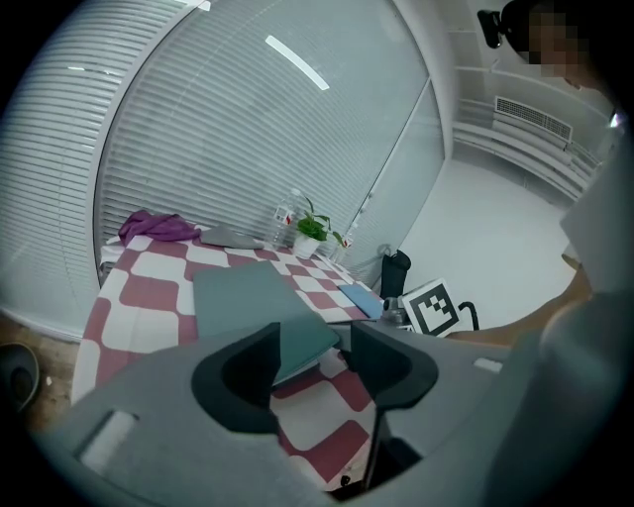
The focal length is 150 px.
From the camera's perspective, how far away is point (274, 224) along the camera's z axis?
1.643ft

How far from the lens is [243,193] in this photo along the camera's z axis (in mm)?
471

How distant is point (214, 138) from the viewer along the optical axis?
0.33m

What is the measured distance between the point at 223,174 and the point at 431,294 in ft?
1.91

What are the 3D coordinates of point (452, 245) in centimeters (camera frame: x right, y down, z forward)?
(151.0, -8.1, 132.4)

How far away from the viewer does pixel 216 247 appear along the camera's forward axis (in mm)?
354

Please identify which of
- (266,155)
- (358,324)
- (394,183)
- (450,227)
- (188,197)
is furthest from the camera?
(450,227)

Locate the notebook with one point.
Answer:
(248, 298)

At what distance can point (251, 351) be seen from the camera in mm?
59

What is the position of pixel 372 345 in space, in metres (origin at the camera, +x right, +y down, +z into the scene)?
(0.030, 0.049, 0.068)

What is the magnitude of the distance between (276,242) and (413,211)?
1562 mm

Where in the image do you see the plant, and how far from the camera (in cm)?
(310, 228), 57.6 cm

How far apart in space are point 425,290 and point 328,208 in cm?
64.2

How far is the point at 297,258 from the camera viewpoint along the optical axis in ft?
1.90

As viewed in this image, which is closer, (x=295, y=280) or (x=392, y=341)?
(x=392, y=341)

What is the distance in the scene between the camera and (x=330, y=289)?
0.47m

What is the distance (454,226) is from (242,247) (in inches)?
79.30

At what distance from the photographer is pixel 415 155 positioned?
953 mm

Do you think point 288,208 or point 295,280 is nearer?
point 295,280
